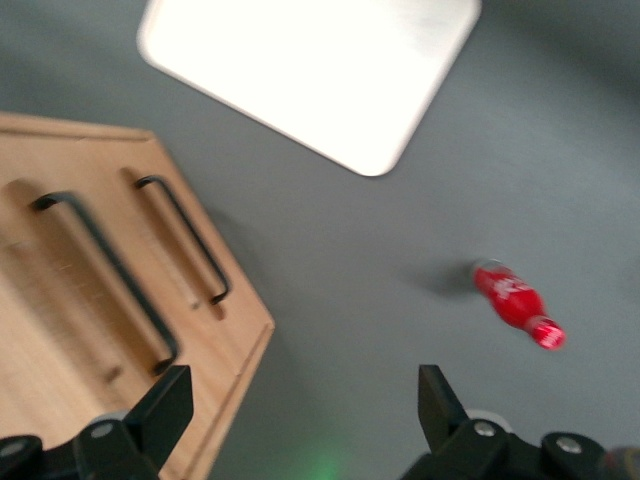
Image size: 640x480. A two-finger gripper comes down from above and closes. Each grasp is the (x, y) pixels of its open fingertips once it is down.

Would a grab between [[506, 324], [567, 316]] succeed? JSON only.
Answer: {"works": true}

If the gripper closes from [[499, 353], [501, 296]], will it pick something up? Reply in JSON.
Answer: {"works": false, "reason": "misses"}

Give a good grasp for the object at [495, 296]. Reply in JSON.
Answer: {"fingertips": [[530, 350], [556, 300]]}

